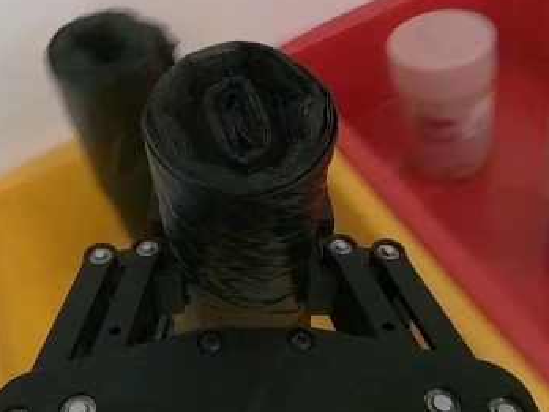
- Where in the image can you see any garbage bag? If something is missing from the image, reply "missing".
- (240, 158)
